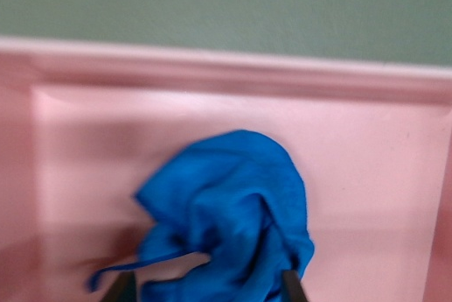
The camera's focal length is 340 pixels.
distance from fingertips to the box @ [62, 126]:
5.8 inches
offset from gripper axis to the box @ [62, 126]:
4.0 inches left, 2.9 inches up
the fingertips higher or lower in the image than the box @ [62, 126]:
lower
